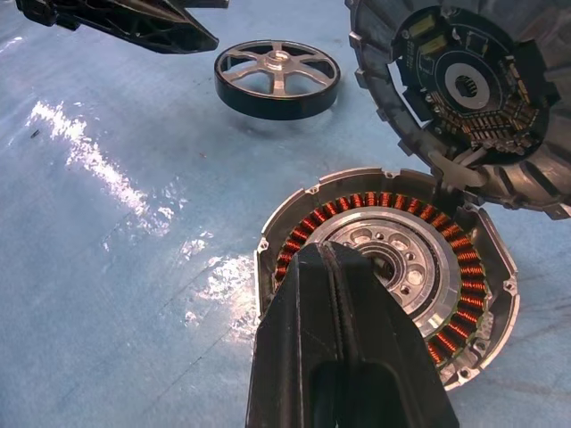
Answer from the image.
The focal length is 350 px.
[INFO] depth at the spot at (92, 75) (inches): 13.7
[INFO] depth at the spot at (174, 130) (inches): 10.5
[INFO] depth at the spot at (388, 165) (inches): 8.2
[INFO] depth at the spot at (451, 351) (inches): 4.6
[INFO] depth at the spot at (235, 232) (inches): 7.8
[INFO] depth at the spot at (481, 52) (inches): 3.8
